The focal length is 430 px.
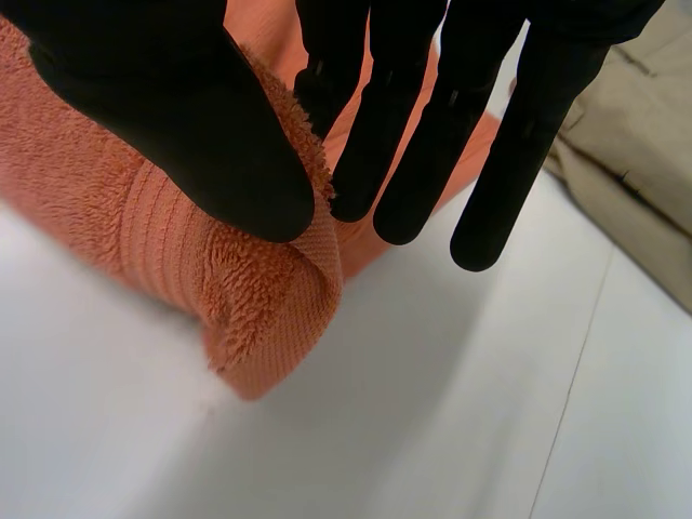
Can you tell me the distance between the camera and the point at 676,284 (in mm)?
242

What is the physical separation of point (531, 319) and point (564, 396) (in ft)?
0.125

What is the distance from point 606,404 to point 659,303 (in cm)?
7.8

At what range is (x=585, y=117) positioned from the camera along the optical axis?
0.252 m

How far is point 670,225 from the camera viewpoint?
0.794 ft

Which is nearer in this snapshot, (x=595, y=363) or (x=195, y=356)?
(x=195, y=356)

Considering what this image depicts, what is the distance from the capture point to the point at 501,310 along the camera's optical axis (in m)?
0.210

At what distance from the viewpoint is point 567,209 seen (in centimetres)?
26.0

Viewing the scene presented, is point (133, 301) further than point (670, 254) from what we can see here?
No

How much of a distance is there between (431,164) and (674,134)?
0.196 metres

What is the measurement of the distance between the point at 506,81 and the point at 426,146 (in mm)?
270

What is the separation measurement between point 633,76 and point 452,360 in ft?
0.692

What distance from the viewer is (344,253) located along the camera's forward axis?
0.668 ft

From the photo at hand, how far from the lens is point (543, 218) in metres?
0.251

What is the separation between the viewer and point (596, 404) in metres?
0.199

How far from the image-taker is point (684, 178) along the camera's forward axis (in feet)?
0.734

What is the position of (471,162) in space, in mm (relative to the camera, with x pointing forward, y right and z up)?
(264, 80, 58)

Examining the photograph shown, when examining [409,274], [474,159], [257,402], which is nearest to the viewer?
[257,402]

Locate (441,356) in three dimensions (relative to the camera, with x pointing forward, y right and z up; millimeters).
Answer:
(191, 45, -45)

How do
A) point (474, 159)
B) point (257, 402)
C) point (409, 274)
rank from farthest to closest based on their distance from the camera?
point (474, 159)
point (409, 274)
point (257, 402)

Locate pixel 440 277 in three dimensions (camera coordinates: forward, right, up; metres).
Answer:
(0.211, 0.049, -0.011)

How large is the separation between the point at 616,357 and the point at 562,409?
46 mm

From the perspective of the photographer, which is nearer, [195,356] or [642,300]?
[195,356]
